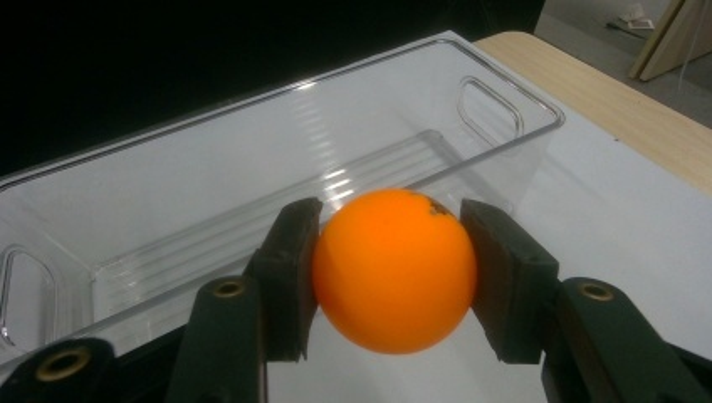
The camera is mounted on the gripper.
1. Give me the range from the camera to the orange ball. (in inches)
3.0
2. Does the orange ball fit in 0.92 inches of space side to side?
no
